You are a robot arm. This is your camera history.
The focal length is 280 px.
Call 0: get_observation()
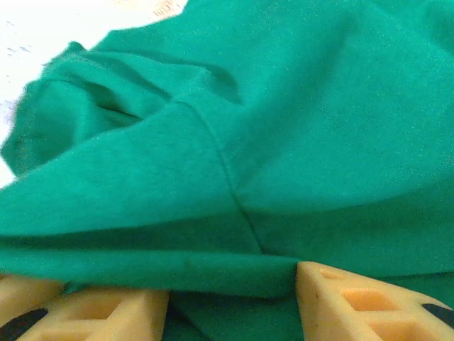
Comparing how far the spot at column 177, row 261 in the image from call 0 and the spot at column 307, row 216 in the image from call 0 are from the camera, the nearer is the spot at column 177, row 261 in the image from call 0.
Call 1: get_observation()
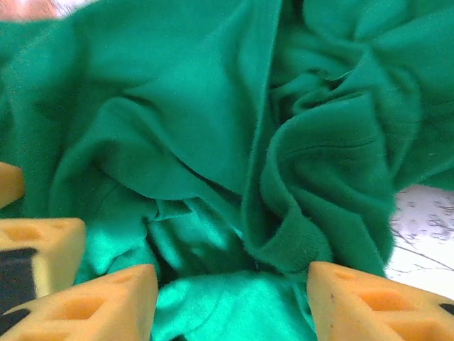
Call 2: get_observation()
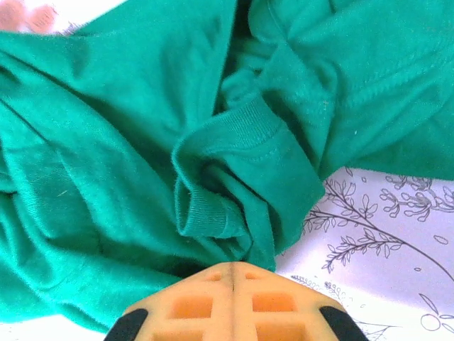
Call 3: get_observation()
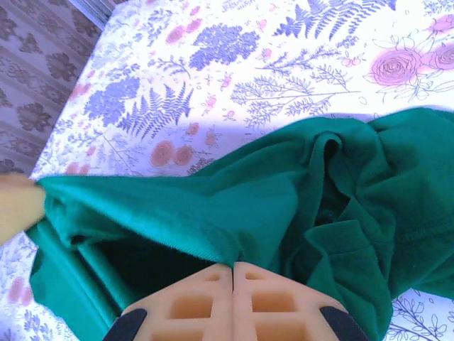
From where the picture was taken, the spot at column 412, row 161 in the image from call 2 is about 0.147 m away.
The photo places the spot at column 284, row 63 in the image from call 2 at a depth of 0.129 m.
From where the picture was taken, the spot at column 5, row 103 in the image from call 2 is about 0.137 m away.
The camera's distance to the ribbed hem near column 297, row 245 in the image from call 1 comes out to 0.104 m.
